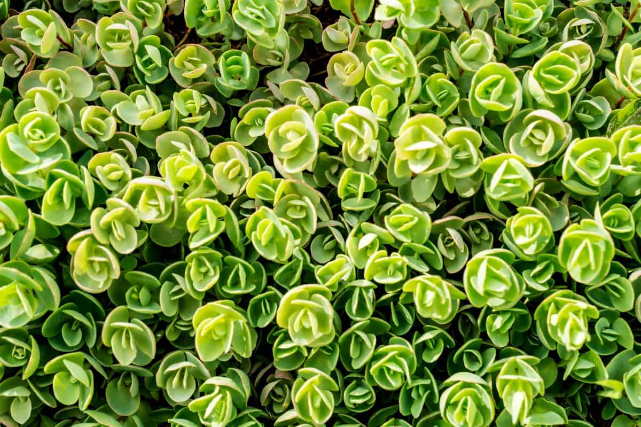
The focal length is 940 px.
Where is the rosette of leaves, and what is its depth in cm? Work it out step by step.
Position in the image: (420, 154)
Edges: (412, 195), (427, 114)
Span in pixels = √((427 - 412)² + (195 - 114)²) = 82 px
True span ≈ 4.0 cm
Distance = focal length × true span / span in pixels = 940 × 4.0 / 82 = 45.9 cm
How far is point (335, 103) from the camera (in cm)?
49.4
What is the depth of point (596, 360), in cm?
46.1
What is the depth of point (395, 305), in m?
0.48
